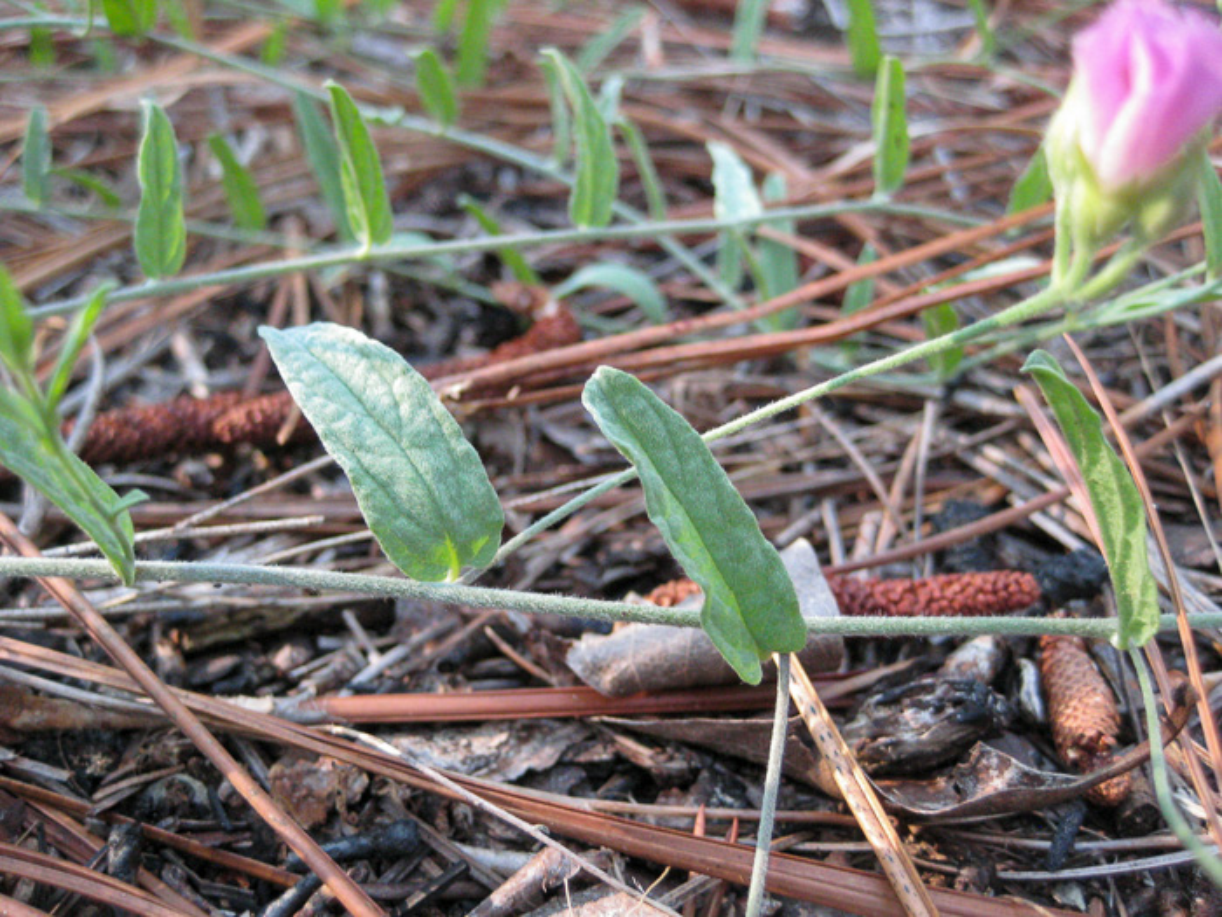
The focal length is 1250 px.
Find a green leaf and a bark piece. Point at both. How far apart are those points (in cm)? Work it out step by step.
Green leaf: at (700, 524), depth ≈ 13.4 cm
Bark piece: at (690, 645), depth ≈ 15.7 cm
Offset across the image ≈ 1.6 cm
Depth offset = 15.7 − 13.4 = 2.3 cm
Straight-line distance = √(offset across the image² + depth offset²) = √(1.6² + 2.3²) = 2.8 cm
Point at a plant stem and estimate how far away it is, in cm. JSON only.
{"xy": [456, 250], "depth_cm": 19.2}
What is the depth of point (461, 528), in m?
0.141
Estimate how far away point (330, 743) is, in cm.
15.2
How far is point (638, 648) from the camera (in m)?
0.158
